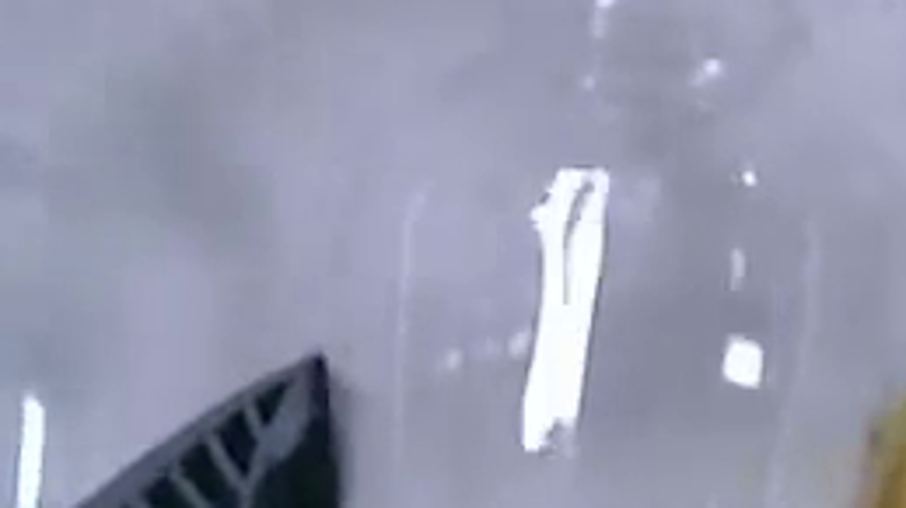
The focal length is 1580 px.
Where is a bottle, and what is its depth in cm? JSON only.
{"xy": [641, 348], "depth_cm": 13.0}
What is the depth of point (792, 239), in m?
0.127
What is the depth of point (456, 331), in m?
0.129
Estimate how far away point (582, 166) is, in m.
0.124
